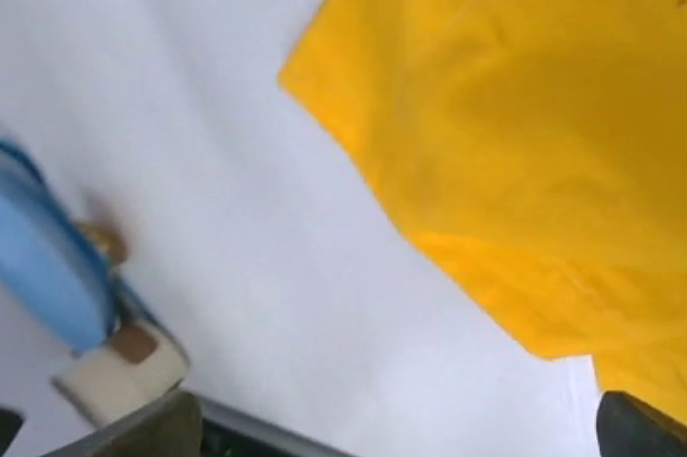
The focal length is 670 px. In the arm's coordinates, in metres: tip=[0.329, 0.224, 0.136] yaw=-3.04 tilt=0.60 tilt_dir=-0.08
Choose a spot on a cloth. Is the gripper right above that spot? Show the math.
Cloth: at (660, 115)
Spot straight below the gripper: (601, 160)
Gap right in the picture ≈ 0.014 m
Gap up in the picture ≈ 0.022 m
Picture right, in the arm's axes = (cos(yaw), sin(yaw)) = (cos(-3.04), sin(-3.04)) = (-0.995, -0.101)
Picture up, in the arm's axes = (-sin(yaw), cos(yaw)) = (0.101, -0.995)
Move = gap right · picture right + gap up · picture up = 0.014 · (-0.995, -0.101) + 0.022 · (0.101, -0.995) = (-0.012, -0.023) m
New position = tip + move = (0.329, 0.224) + (-0.012, -0.023) = (0.317, 0.201) m
Distance to move = √((-0.012)² + (-0.023)²) = 0.026 m
Lined up (within 0.02 m)? 0.026 ≥ 0.02, so no
